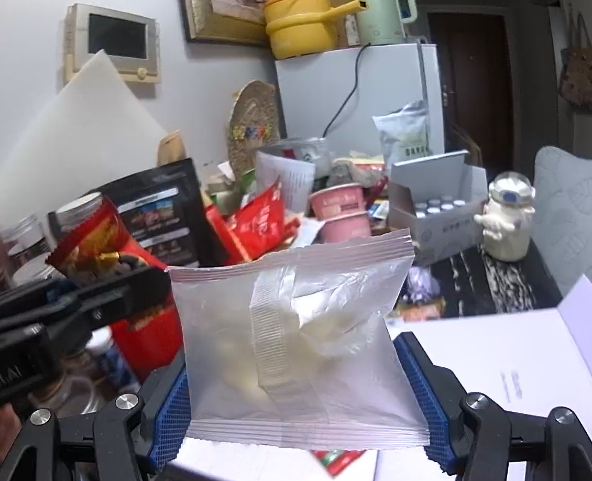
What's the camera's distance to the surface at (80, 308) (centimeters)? 10.4
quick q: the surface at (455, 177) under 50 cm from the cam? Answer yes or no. No
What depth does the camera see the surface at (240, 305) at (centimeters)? 9.8
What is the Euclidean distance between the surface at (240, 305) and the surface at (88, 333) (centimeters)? 6.6
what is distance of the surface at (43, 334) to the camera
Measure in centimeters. 7.6
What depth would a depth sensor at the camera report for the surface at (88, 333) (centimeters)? 10.4
